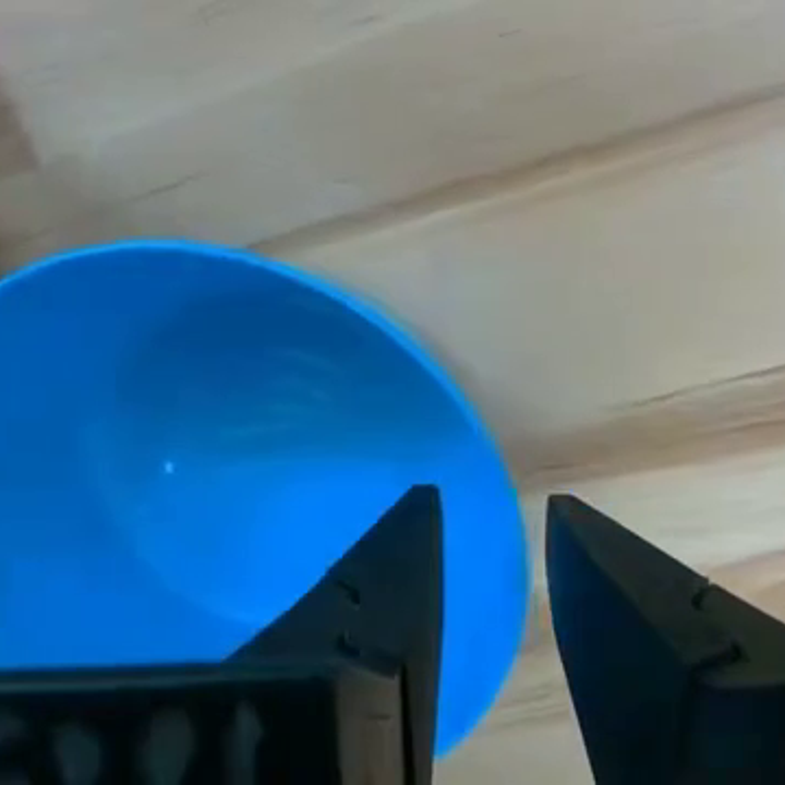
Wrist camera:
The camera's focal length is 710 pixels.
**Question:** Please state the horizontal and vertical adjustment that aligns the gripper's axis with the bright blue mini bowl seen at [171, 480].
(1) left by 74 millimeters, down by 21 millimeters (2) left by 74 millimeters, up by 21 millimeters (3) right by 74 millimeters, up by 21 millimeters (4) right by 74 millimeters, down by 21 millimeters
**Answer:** 1

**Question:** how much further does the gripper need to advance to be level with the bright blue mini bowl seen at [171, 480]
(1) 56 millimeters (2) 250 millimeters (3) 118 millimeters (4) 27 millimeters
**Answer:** 1

